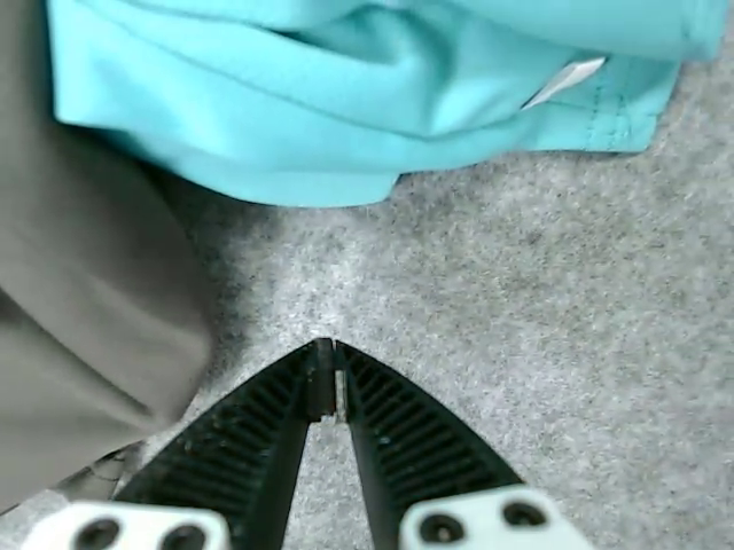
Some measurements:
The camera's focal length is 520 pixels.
### What depth would a depth sensor at the camera report for the taupe cloth at pixel [79, 288], in mm? No need to be exact.
115 mm

### Let me know the depth of pixel [552, 135]. Report lengths in mm. No need to be exact.
133 mm

### How far back from the lens is pixel [53, 105], in mm? No need to be exact.
80 mm

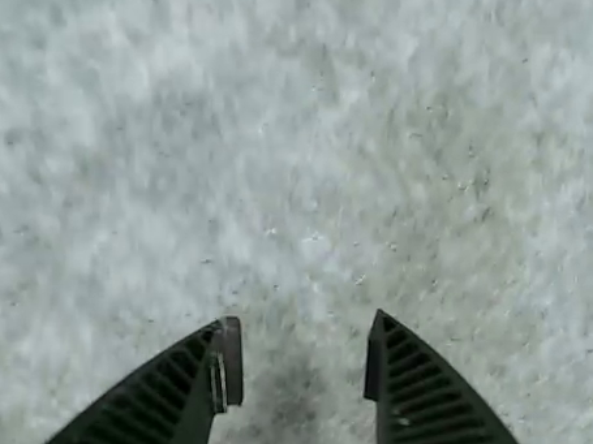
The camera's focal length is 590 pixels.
### What depth would a depth sensor at the camera report for the worktop at pixel [383, 129], in mm? No need to be exact.
148 mm

### Let me know the depth of pixel [250, 223]. Report lengths in mm. No need to be exact.
139 mm

### How far back from the lens is pixel [407, 121], in mm? No need to be exact.
150 mm

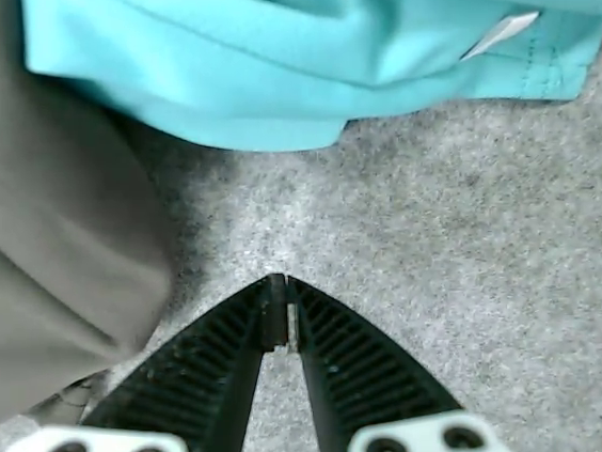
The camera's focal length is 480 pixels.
### What depth would a depth sensor at the camera report for the teal shirt at pixel [296, 56], in mm? No need to be exact.
87 mm

### Let me know the depth of the gray-brown cloth at pixel [51, 224]. Report lengths in mm. No need to be exact.
115 mm

### How far back from the lens is pixel [367, 17], in mm? No need to be exact.
92 mm

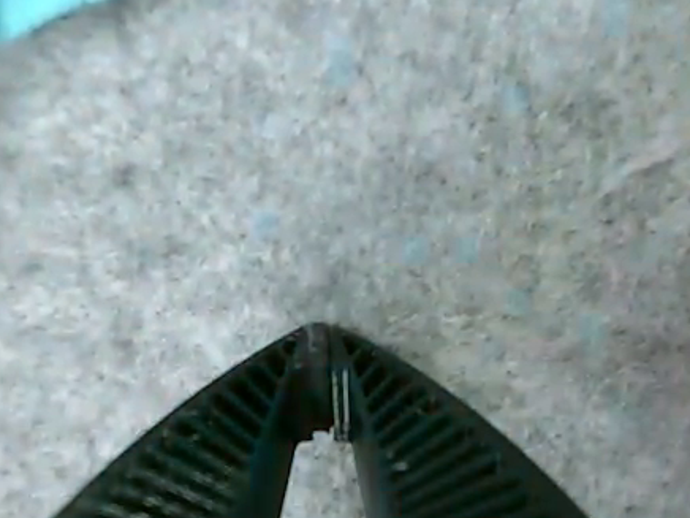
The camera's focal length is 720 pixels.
### What depth would a depth sensor at the camera report for pixel [404, 111], in mm? No need to be exact.
114 mm

### Let me know the depth of pixel [241, 295]. Report lengths in mm. No need to be exact.
122 mm

### How far back from the lens is pixel [304, 233], in mm? No need to be exact.
119 mm

